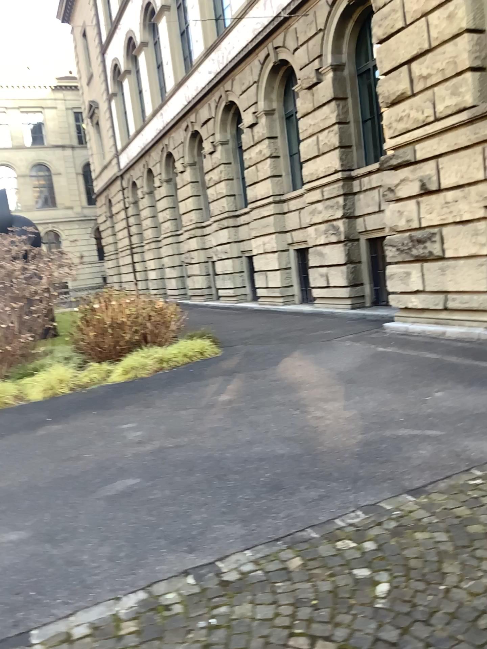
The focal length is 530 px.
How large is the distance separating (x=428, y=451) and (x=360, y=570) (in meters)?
1.58

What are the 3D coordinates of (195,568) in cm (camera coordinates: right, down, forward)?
(-25, 133, 282)

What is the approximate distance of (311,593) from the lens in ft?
8.18

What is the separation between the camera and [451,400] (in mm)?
4992

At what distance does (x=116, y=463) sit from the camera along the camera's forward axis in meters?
4.59

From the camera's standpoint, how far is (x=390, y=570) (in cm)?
259

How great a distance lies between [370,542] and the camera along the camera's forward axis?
2.86m

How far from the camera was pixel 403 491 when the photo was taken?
339 cm

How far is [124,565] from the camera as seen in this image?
2.92 meters

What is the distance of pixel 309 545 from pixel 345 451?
4.41 ft

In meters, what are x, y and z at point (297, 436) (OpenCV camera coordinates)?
(0.48, 1.04, 4.66)

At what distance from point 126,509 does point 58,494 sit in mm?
761

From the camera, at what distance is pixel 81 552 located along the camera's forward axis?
310 centimetres

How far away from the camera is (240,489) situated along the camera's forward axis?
3.75m

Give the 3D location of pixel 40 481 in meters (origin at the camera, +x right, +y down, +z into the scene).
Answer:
(-1.67, 1.36, 4.43)
